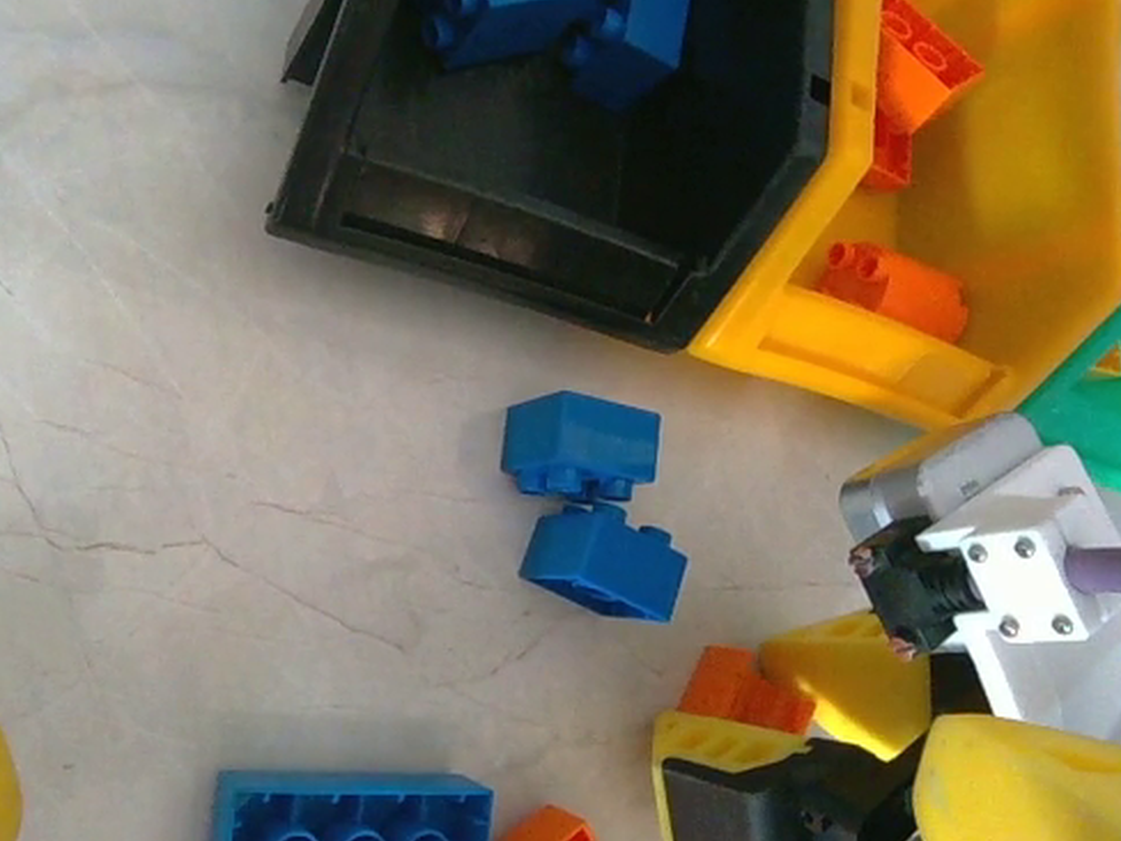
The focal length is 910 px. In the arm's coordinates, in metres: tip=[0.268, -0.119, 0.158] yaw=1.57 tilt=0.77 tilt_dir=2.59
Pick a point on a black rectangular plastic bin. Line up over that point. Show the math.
Black rectangular plastic bin: pixel (495, 263)
Where the gripper would land: (197, 669)
Offset right in the image ≈ 0.063 m
Offset up in the image ≈ 0.100 m
Image right, in the arm's axes = (cos(yaw), sin(yaw)) = (cos(1.57), sin(1.57)) = (0.001, 1.000)
Image up, in the arm's axes = (-sin(yaw), cos(yaw)) = (-1.000, 0.001)
Move = offset right * image right + offset up * image up = 0.063 * (0.001, 1.000) + 0.100 * (-1.000, 0.001) = (-0.100, 0.063) m
Target = tip + move = (0.268, -0.119) + (-0.100, 0.063) = (0.168, -0.056) m
Length of the move = sqrt((-0.100)^2 + 0.063^2) = 0.118 m
Already lined up (within 0.02 m)? 0.118 >= 0.02, so no
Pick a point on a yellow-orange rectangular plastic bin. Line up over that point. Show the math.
Yellow-orange rectangular plastic bin: pixel (1046, 79)
Where the gripper would land: (197, 669)
Offset right in the image ≈ 0.252 m
Offset up in the image ≈ 0.181 m
Image right, in the arm's axes = (cos(yaw), sin(yaw)) = (cos(1.57), sin(1.57)) = (0.001, 1.000)
Image up, in the arm's axes = (-sin(yaw), cos(yaw)) = (-1.000, 0.001)
Move = offset right * image right + offset up * image up = 0.252 * (0.001, 1.000) + 0.181 * (-1.000, 0.001) = (-0.181, 0.252) m
Target = tip + move = (0.268, -0.119) + (-0.181, 0.252) = (0.087, 0.133) m
Length of the move = sqrt((-0.181)^2 + 0.252^2) = 0.310 m
Already lined up (within 0.02 m)? 0.310 >= 0.02, so no
